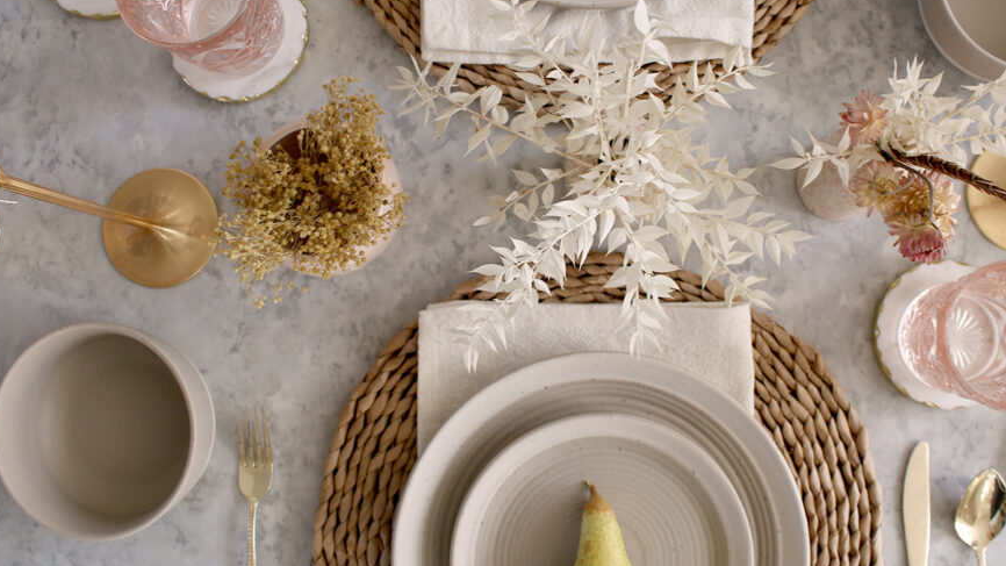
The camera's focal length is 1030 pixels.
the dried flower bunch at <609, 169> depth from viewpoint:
56.7 cm
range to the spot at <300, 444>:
70.8 cm
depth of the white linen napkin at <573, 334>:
68.0 cm
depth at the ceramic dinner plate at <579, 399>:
66.3 cm
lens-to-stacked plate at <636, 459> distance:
65.8 cm
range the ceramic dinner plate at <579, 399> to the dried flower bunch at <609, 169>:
17.2 cm
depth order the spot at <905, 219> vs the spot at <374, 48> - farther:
the spot at <374, 48>
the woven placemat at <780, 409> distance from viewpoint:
68.8 cm
